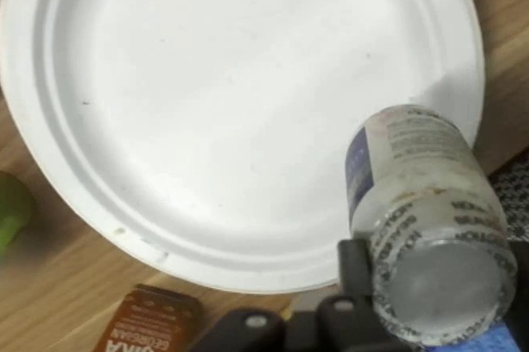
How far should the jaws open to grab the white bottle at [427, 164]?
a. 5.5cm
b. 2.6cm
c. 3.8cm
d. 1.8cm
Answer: c. 3.8cm
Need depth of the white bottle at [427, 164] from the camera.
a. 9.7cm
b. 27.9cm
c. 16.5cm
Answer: c. 16.5cm
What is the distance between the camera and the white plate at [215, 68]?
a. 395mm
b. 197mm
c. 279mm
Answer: c. 279mm
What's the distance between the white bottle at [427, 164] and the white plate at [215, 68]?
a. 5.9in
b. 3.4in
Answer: a. 5.9in
